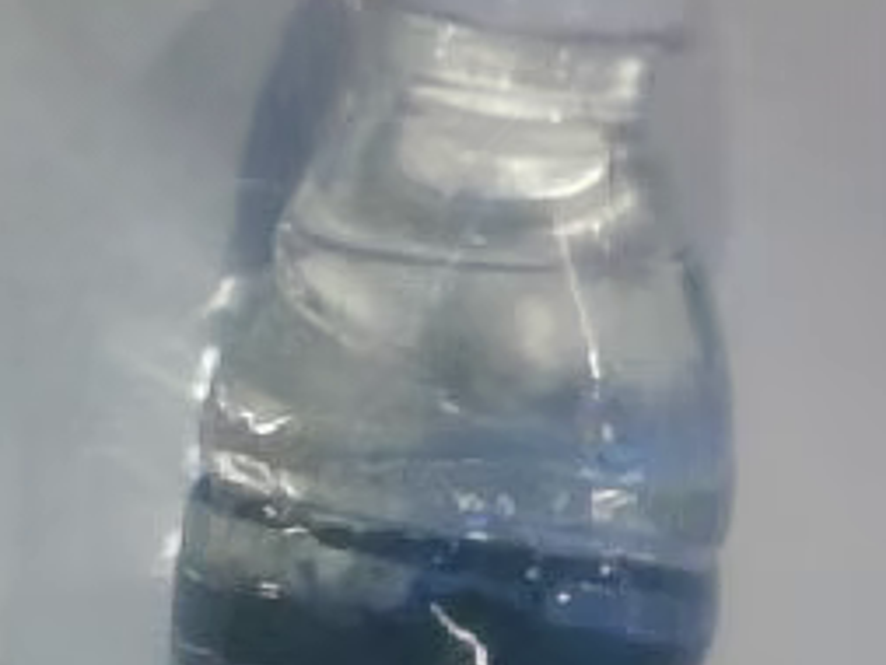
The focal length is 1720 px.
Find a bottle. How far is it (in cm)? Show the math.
Pixel: (464, 498)
Edges: (189, 509), (713, 581)
Size in pixels = √((713 - 189)² + (581 - 509)²) = 529 px
True size ≈ 5.6 cm
Depth = focal length · true size / size in pixels = 1720 · 5.6 / 529 = 18.2 cm
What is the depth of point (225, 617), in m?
0.18
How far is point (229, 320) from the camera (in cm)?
21.2
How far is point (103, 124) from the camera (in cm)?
20.3
